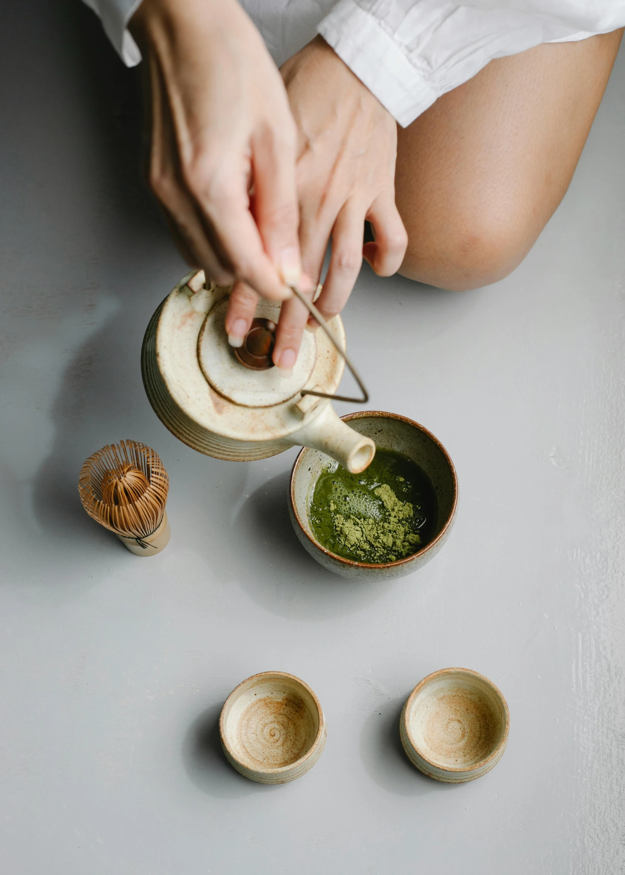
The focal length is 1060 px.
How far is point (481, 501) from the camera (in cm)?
85.8
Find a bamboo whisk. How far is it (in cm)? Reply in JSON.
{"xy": [128, 494], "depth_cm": 75.5}
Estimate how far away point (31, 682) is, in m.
0.800
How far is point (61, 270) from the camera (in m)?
0.933
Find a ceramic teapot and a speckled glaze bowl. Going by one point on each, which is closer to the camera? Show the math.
Ceramic teapot: pixel (243, 382), depth ≈ 65.5 cm
Speckled glaze bowl: pixel (384, 440), depth ≈ 82.3 cm
Depths: 65.5 < 82.3
Closer: ceramic teapot
